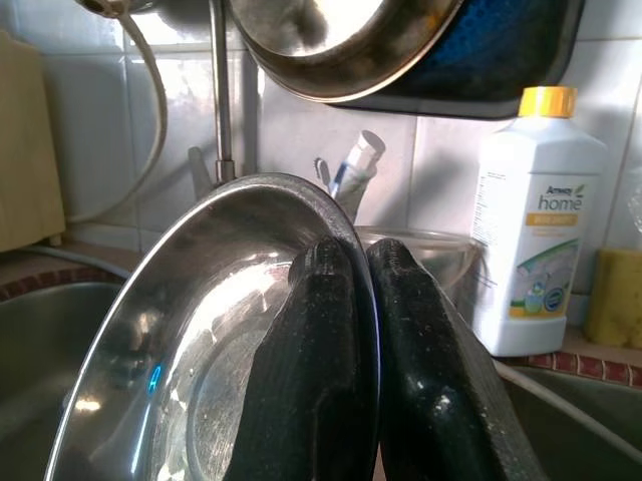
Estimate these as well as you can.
Prompt: Measure the straight-line distance from the yellow cap @ 548,102 to the spot at pixel 226,129. (in centimeters)
Response: 32.9

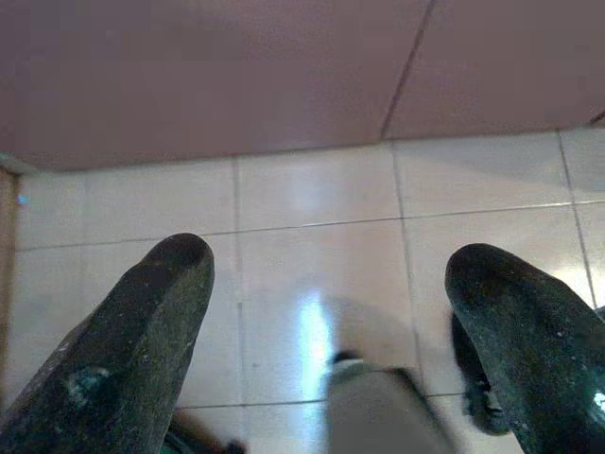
Prompt: Measure the straight-line distance from the spot at pixel 243,347 to the floor tiles @ 312,189. (in centimeters)
Response: 30.2

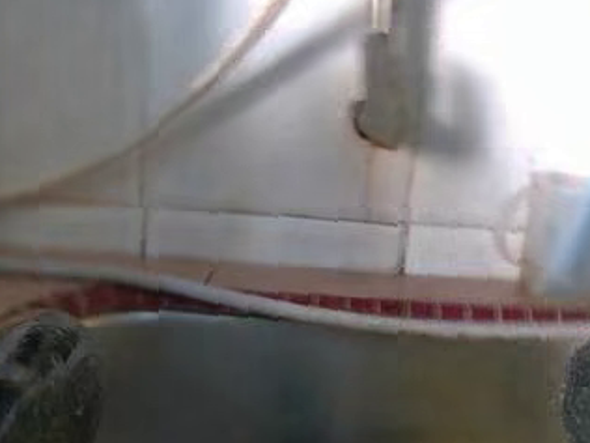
Prompt: Measure the straight-line distance from the spot at pixel 219,385 to the spot at pixel 307,221. (in centimeters)
Response: 13.9

